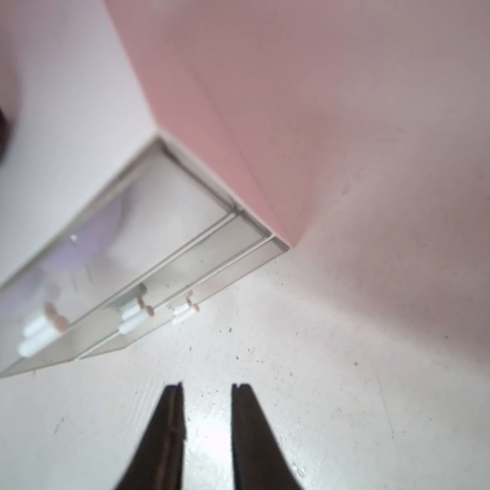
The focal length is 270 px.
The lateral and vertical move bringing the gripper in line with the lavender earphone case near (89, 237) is 4 centimeters to the left and 5 centimeters up.
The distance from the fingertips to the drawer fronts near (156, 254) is 5 centimeters.
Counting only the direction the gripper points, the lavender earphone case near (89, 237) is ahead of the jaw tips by 1 centimeter.
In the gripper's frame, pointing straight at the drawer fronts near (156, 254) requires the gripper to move up.
